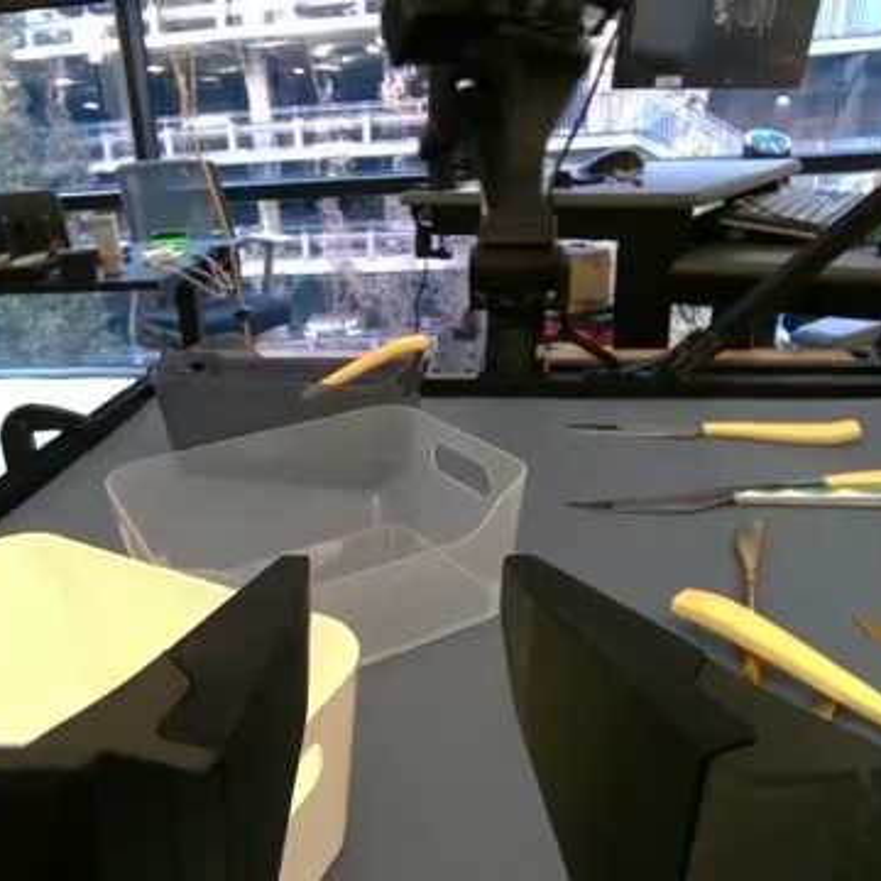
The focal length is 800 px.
Query: Ignoring the half of the frame that the gold handle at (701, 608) is missing from, which half remains to look at, right or left? Format: JSON
Result: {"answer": "right"}
Query: From the camera's view, which way, right or left, would the gripper need to slide to meet the gold handle? Format: JSON
Result: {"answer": "right"}
